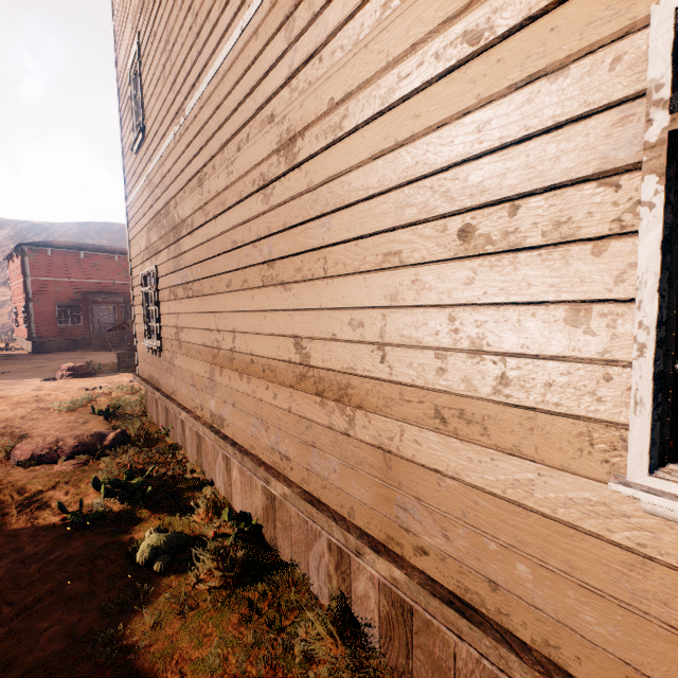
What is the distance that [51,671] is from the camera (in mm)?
2375

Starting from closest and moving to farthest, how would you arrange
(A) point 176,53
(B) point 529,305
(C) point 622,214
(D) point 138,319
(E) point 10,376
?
1. (C) point 622,214
2. (B) point 529,305
3. (A) point 176,53
4. (D) point 138,319
5. (E) point 10,376

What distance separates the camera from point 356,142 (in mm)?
2045

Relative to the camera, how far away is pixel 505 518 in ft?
4.91

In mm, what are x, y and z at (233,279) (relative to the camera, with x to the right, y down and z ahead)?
(-1109, -630, 3566)

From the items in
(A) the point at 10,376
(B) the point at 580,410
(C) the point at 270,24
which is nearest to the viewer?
(B) the point at 580,410

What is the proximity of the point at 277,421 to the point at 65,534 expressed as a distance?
307 cm

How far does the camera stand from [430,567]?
1831 millimetres

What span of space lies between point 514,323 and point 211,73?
13.5 ft

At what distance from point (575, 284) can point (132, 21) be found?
8.77m

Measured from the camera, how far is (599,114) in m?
1.16

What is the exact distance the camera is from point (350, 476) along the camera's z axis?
2311 millimetres

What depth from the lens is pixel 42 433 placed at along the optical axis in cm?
724

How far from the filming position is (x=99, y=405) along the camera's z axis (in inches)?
371

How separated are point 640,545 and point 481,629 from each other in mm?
811

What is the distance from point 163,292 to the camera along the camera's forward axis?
5.88 meters

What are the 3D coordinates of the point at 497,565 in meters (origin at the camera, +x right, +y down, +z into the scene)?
(0.72, 1.03, 1.54)

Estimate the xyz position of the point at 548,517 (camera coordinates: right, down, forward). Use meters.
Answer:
(0.84, 0.71, 1.36)

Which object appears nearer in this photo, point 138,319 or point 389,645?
point 389,645

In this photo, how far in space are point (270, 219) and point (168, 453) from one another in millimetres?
4794

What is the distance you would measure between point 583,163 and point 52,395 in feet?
45.2

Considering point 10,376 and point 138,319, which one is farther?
point 10,376

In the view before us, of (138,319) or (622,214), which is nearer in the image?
(622,214)
